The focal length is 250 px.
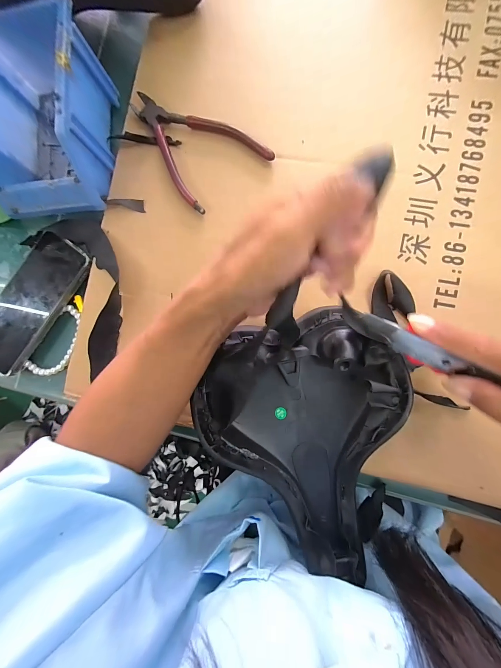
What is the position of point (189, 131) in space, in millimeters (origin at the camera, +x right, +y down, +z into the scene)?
(-68, -224, 280)

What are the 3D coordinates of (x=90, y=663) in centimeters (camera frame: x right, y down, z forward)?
(-7.2, 14.8, 11.4)

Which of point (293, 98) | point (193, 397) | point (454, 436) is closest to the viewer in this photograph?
point (193, 397)

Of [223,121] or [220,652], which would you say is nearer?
[220,652]

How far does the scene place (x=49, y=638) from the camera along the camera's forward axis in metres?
0.12

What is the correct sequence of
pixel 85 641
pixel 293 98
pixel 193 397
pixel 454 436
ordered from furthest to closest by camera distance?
pixel 293 98 → pixel 454 436 → pixel 193 397 → pixel 85 641

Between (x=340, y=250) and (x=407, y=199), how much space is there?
0.17 metres

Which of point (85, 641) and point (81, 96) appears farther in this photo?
point (81, 96)

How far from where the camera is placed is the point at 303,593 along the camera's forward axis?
158 millimetres

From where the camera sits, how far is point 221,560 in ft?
0.66

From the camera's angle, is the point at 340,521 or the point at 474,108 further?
the point at 474,108

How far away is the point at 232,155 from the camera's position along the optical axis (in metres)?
0.27

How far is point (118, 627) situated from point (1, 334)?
30.8cm

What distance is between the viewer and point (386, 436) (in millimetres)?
192

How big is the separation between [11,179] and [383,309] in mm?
429

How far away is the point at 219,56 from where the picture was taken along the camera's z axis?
0.955 feet

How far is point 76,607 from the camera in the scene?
126 mm

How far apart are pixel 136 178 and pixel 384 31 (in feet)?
0.99

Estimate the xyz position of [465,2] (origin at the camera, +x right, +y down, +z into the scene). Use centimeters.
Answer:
(22.1, -34.1, 25.9)

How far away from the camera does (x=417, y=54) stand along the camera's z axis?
0.26 metres

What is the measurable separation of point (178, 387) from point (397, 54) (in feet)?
1.29

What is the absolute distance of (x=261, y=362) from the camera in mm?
222

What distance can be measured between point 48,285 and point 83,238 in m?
0.07
